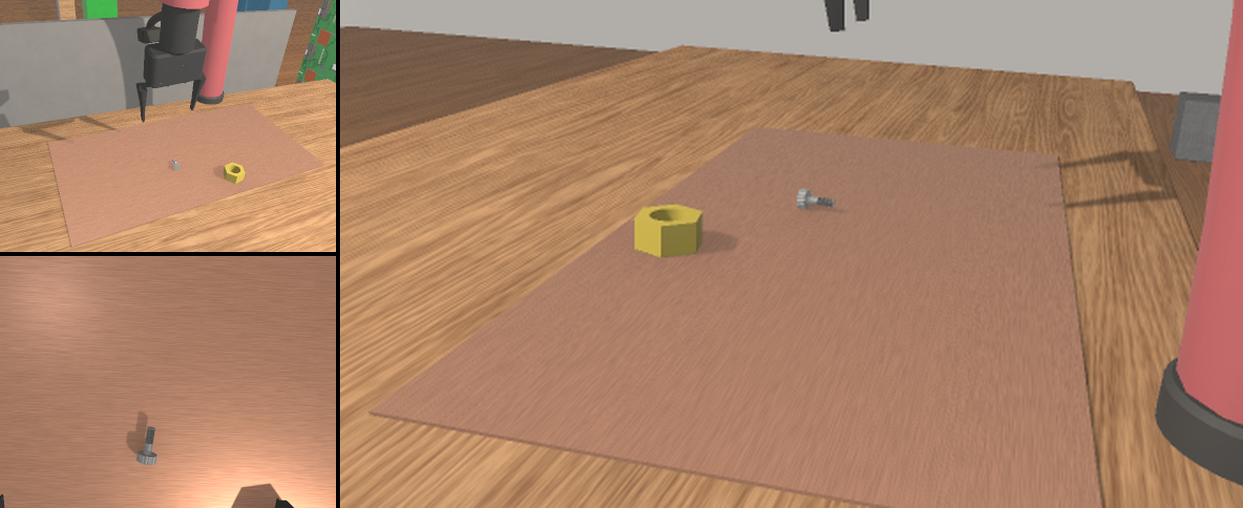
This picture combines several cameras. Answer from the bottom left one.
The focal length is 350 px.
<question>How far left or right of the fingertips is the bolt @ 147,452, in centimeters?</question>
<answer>Right: 1.4 centimeters.</answer>
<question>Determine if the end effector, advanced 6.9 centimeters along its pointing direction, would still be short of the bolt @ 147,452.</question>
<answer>Yep.</answer>
